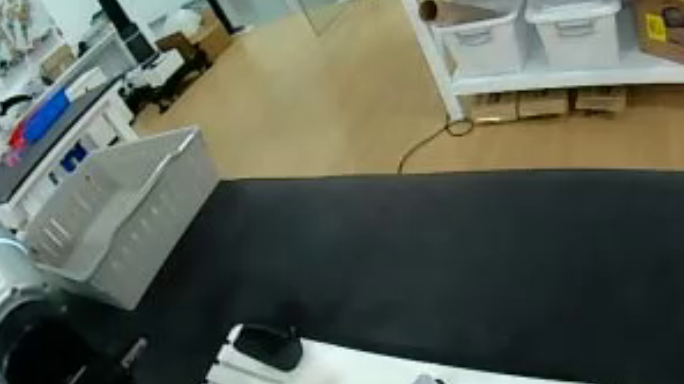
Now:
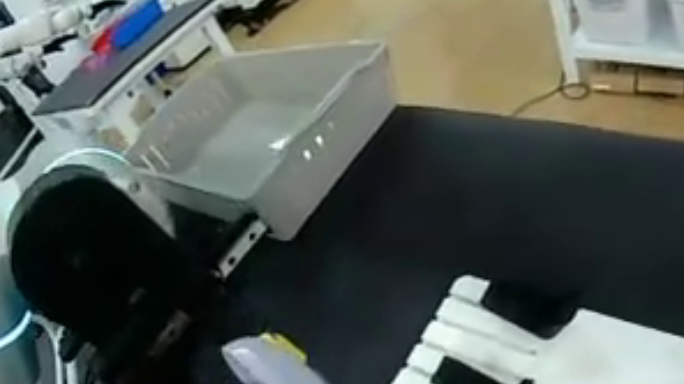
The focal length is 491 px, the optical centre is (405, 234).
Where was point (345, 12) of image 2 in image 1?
[248, 79]
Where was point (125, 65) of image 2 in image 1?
[35, 159]
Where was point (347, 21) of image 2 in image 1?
[250, 88]
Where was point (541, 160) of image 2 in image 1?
[316, 214]
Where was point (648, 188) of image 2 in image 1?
[399, 223]
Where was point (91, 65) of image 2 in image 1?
[8, 160]
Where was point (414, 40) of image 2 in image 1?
[310, 100]
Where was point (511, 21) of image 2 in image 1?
[399, 69]
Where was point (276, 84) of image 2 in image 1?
[133, 172]
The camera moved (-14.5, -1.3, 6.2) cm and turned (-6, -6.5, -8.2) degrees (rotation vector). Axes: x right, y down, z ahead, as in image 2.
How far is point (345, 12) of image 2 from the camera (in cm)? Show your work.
Match in image 1: (248, 79)
Lens distortion: too large to triangulate
Estimated depth ≈ 298.2 cm
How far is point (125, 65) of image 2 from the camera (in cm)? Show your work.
Match in image 1: (35, 159)
Lens distortion: too large to triangulate
Estimated depth ≈ 135.4 cm
